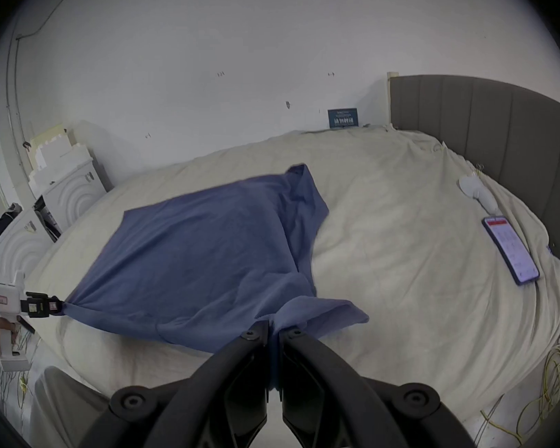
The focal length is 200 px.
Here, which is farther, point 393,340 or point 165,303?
point 165,303

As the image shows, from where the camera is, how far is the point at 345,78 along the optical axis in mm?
875

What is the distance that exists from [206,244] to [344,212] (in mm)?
267

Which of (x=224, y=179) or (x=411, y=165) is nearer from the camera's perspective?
(x=411, y=165)

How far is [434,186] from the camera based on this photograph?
353 millimetres

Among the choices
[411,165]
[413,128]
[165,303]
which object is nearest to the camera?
[165,303]

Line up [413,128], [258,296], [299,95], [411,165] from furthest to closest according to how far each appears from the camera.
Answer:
[299,95]
[413,128]
[411,165]
[258,296]

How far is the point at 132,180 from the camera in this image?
3.697 feet

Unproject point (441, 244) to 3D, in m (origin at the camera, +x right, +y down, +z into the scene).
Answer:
(0.260, 0.028, 0.243)

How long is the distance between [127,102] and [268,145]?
114.5cm

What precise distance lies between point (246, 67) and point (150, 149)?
870mm

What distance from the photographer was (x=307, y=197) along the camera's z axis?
0.37 m

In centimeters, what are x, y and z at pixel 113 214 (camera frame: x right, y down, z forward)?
(-72.2, -5.4, 64.3)

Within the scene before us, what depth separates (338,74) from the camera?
2.844 feet

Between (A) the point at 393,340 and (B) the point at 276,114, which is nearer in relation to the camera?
(A) the point at 393,340

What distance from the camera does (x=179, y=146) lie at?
3.784 ft

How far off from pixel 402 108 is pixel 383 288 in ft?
3.08

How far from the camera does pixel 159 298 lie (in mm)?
262

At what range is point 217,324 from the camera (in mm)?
204

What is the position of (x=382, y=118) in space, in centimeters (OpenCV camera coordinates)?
(62.5, -65.3, 98.0)

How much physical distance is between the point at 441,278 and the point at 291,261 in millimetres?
219

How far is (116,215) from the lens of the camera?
61.7cm

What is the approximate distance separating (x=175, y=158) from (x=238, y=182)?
1.02 m
